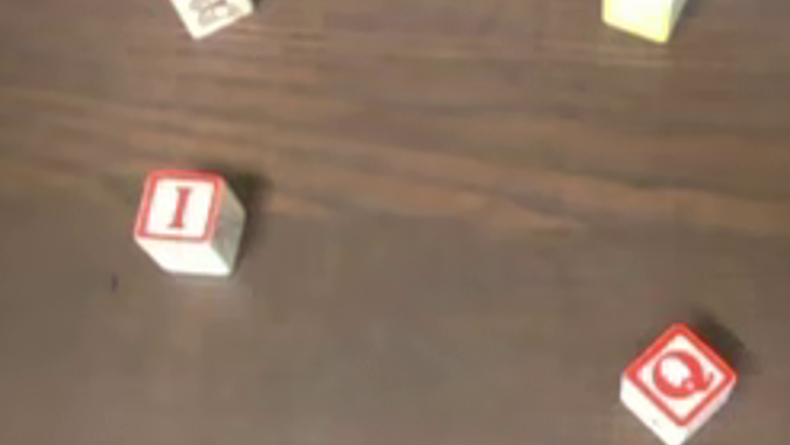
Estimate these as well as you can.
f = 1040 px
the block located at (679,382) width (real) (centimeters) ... 3.6
